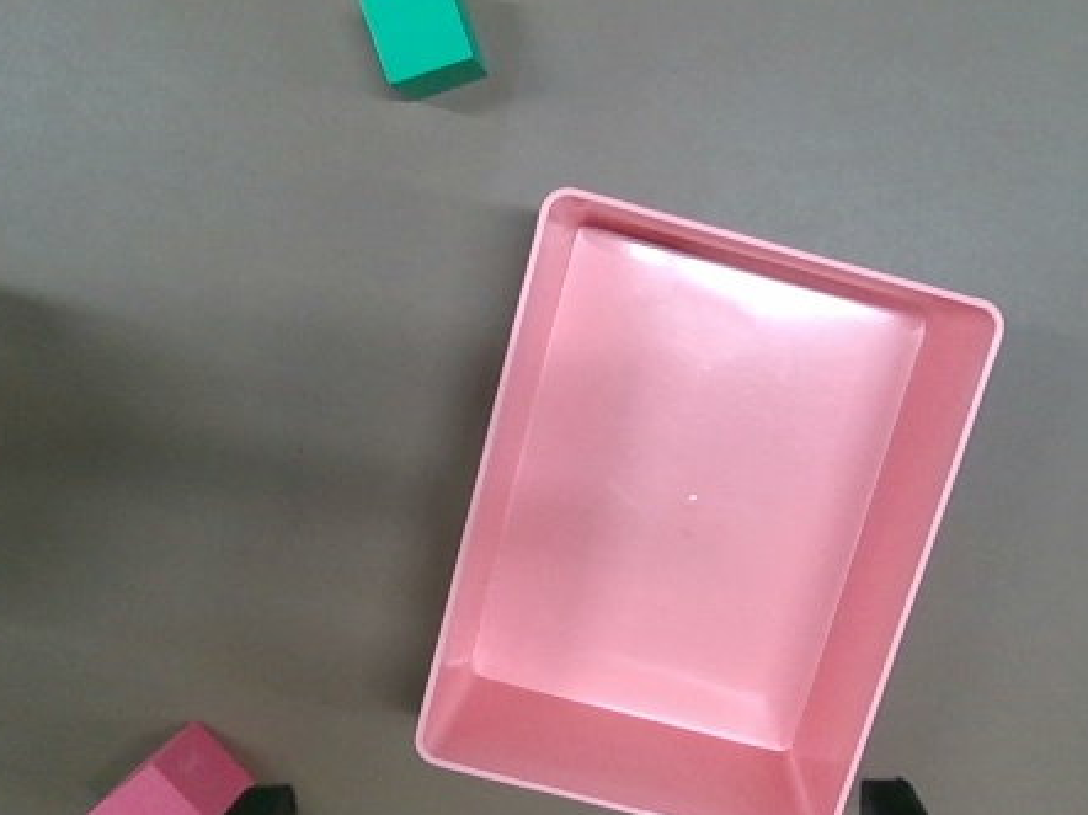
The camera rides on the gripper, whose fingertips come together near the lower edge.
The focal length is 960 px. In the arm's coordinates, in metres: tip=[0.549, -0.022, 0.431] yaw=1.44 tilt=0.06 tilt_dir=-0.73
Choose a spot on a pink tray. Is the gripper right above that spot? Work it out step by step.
Pink tray: at (732, 419)
Spot straight below the gripper: (644, 428)
Offset right in the picture ≈ 0.055 m
Offset up in the picture ≈ 0.005 m
Picture right, in the arm's axes = (cos(yaw), sin(yaw)) = (cos(1.44), sin(1.44)) = (0.130, 0.991)
Picture up, in the arm's axes = (-sin(yaw), cos(yaw)) = (-0.991, 0.130)
Move = offset right × picture right + offset up × picture up = 0.055 × (0.130, 0.991) + 0.005 × (-0.991, 0.130) = (0.002, 0.055) m
New position = tip + move = (0.549, -0.022) + (0.002, 0.055) = (0.551, 0.033) m
Length of the move = √(0.002² + 0.055²) = 0.055 m
Lined up (within 0.02 m)? 0.055 ≥ 0.02, so no
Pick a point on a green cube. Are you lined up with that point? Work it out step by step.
Green cube: at (427, 45)
Spot straight below the gripper: (644, 428)
Offset right in the picture ≈ -0.110 m
Offset up in the picture ≈ 0.215 m
Picture right, in the arm's axes = (cos(yaw), sin(yaw)) = (cos(1.44), sin(1.44)) = (0.130, 0.991)
Picture up, in the arm's axes = (-sin(yaw), cos(yaw)) = (-0.991, 0.130)
Move = offset right × picture right + offset up × picture up = -0.110 × (0.130, 0.991) + 0.215 × (-0.991, 0.130) = (-0.227, -0.081) m
New position = tip + move = (0.549, -0.022) + (-0.227, -0.081) = (0.322, -0.103) m
Length of the move = √((-0.227)² + (-0.081)²) = 0.241 m
Lined up (within 0.02 m)? 0.241 ≥ 0.02, so no
